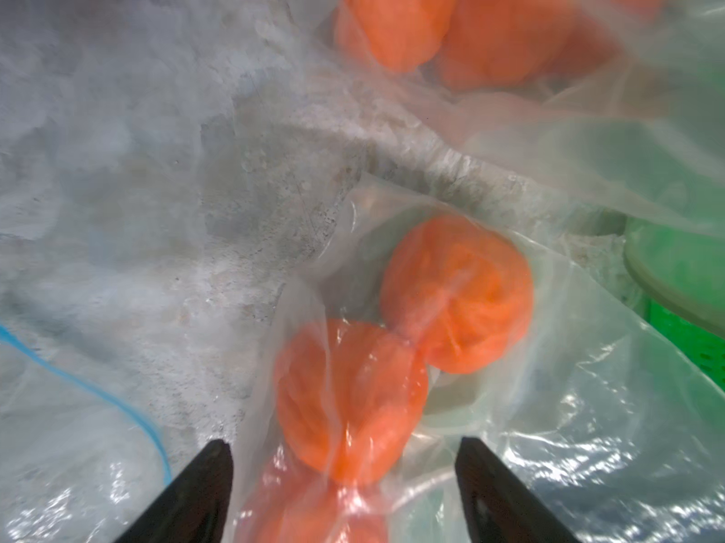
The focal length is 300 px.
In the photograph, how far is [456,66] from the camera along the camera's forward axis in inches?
6.50

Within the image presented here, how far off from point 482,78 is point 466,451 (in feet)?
0.55

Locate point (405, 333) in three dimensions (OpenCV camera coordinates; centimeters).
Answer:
(2.0, 2.8, 14.8)

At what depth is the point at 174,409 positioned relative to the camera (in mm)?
165

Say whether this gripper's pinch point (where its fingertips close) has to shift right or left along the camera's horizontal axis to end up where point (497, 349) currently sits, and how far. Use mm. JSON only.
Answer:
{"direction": "right", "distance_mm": 72}

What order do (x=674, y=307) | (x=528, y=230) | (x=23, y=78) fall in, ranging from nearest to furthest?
1. (x=23, y=78)
2. (x=674, y=307)
3. (x=528, y=230)

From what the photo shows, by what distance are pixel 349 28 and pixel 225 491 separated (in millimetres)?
181

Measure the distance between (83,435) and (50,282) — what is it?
3.09 inches

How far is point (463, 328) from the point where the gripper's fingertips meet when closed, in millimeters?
78

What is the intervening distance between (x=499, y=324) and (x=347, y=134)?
129mm

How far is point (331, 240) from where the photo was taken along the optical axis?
0.604 feet

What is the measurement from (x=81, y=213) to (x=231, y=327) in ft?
0.30

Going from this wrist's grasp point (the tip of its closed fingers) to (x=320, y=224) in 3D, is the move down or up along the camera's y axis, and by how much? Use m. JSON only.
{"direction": "up", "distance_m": 0.078}

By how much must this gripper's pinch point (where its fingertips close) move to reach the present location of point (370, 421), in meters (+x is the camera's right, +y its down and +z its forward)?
(0.009, 0.010, 0.040)

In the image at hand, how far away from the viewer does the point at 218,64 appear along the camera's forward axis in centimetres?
16.2

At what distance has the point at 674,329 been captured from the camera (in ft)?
0.79

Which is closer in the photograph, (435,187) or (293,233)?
(293,233)

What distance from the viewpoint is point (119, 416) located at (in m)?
0.16

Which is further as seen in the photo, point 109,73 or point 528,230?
point 528,230

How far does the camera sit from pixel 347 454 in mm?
132

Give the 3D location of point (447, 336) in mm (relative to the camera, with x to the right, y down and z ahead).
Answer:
(39, 29, 146)

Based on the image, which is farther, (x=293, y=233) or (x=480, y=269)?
(x=293, y=233)

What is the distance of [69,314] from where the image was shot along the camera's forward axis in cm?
14.9

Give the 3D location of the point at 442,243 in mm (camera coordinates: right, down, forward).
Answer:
(38, -12, 151)

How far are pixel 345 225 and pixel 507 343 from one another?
106 mm

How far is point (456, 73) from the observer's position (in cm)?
16.9

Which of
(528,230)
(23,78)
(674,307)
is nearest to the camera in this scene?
(23,78)
